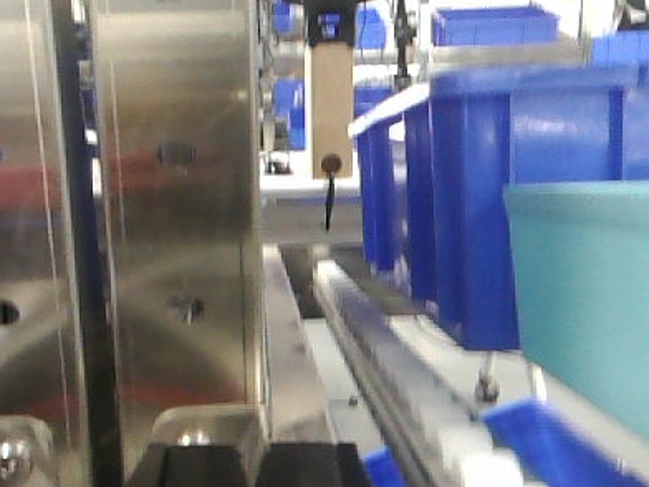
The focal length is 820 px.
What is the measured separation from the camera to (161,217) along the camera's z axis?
24.8 centimetres

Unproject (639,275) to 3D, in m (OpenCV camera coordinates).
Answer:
(0.119, 0.013, 0.327)

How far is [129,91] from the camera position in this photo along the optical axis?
0.786 feet

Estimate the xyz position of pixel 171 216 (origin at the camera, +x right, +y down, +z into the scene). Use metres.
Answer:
(-0.047, -0.008, 0.247)

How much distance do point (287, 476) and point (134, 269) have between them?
0.523ft

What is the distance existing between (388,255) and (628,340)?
451mm

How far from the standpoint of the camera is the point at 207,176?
24.2 cm

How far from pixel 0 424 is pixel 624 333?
243 mm

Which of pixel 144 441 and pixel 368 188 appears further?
pixel 368 188

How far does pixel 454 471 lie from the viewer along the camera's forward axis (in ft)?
1.107

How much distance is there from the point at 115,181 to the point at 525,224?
27.6 cm

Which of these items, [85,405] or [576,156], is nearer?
[85,405]

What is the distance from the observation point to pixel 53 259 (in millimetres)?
248

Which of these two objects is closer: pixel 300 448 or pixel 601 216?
pixel 300 448

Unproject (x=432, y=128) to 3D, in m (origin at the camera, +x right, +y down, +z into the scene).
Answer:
(0.066, -0.070, 0.513)

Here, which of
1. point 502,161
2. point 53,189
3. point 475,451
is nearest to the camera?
point 53,189

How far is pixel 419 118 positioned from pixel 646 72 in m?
0.143

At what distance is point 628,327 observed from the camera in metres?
0.342

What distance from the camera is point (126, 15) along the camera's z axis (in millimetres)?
240

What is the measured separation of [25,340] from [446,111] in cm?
31.7

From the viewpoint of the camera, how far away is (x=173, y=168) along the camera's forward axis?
9.73 inches

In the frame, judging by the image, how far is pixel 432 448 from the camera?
0.359 meters

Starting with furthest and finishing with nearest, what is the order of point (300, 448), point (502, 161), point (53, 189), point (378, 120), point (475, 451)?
point (378, 120) > point (502, 161) > point (475, 451) > point (53, 189) > point (300, 448)
